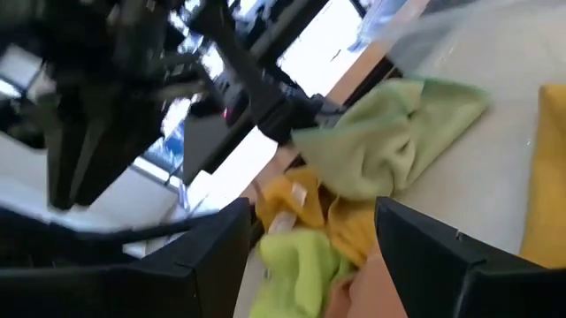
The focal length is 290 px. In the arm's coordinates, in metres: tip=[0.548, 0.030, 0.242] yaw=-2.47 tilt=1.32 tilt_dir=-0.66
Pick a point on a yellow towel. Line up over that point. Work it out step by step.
Yellow towel: pixel (543, 250)
Where the gripper would land: below the picture
Gap right in the picture ≈ 0.057 m
Gap up in the picture ≈ 0.058 m
Picture right, in the arm's axes = (cos(yaw), sin(yaw)) = (cos(-2.47), sin(-2.47)) = (-0.783, -0.622)
Picture up, in the arm's axes = (-sin(yaw), cos(yaw)) = (0.622, -0.783)
Move = gap right × picture right + gap up × picture up = 0.057 × (-0.783, -0.622) + 0.058 × (0.622, -0.783) = (-0.009, -0.081) m
Target = tip + move = (0.548, 0.030) + (-0.009, -0.081) = (0.539, -0.051) m
Length of the move = √((-0.009)² + (-0.081)²) = 0.081 m
Already lined up (within 0.02 m)? 0.081 ≥ 0.02, so no
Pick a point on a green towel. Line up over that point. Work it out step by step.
Green towel: pixel (368, 155)
Where the gripper would land: below the picture
Gap right in the picture ≈ -0.037 m
Gap up in the picture ≈ 0.209 m
Picture right, in the arm's axes = (cos(yaw), sin(yaw)) = (cos(-2.47), sin(-2.47)) = (-0.783, -0.622)
Picture up, in the arm's axes = (-sin(yaw), cos(yaw)) = (0.622, -0.783)
Move = gap right × picture right + gap up × picture up = -0.037 × (-0.783, -0.622) + 0.209 × (0.622, -0.783) = (0.159, -0.141) m
Target = tip + move = (0.548, 0.030) + (0.159, -0.141) = (0.707, -0.111) m
Length of the move = √(0.159² + (-0.141)²) = 0.213 m
Already lined up (within 0.02 m)? 0.213 ≥ 0.02, so no
